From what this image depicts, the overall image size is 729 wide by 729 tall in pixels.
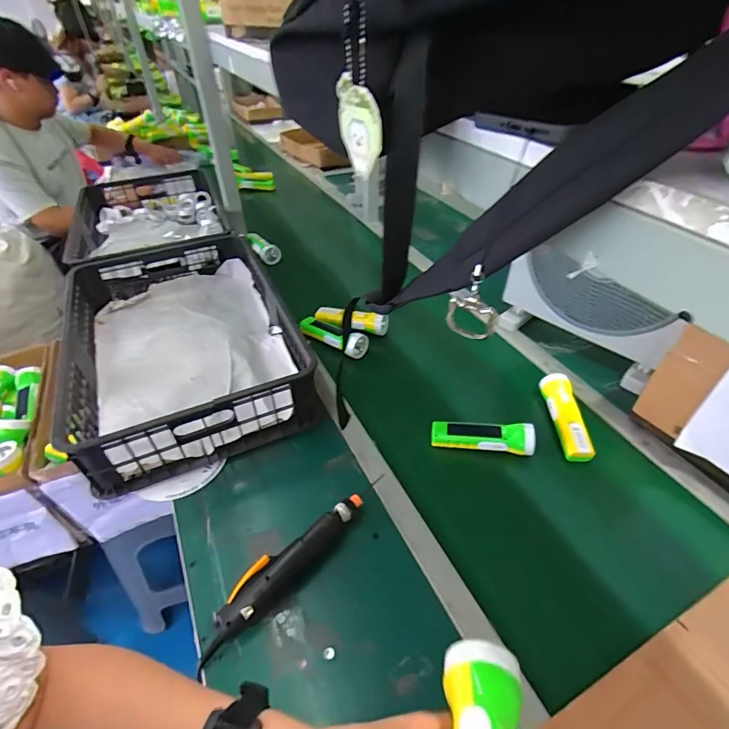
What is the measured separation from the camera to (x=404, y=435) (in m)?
1.094

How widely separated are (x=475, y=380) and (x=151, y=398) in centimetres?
69.6

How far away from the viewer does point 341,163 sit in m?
1.730

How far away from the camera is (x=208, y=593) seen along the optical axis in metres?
0.589

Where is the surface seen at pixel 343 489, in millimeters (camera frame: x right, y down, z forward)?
(-35, 205, 713)

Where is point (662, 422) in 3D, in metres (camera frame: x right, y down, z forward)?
(0.502, 0.098, 0.729)

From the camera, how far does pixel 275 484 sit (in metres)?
0.729

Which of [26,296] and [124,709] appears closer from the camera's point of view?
[124,709]

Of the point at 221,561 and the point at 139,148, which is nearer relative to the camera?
the point at 221,561

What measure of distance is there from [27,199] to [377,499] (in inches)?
56.30

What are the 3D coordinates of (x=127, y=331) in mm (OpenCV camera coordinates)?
(-550, -77, 1003)

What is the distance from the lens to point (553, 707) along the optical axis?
1.606 ft

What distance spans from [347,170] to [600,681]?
67.39 inches

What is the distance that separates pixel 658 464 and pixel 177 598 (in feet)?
3.824

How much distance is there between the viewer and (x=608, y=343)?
900 millimetres

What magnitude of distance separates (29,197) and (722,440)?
1.814 m

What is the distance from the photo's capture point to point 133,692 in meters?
0.292

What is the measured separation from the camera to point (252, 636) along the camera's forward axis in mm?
552

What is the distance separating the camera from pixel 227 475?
2.401 feet

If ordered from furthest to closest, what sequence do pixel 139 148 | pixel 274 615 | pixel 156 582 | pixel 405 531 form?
1. pixel 139 148
2. pixel 156 582
3. pixel 405 531
4. pixel 274 615

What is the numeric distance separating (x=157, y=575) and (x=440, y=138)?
132.9 cm

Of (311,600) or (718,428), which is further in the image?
(718,428)

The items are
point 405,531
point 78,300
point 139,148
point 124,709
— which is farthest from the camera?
point 139,148
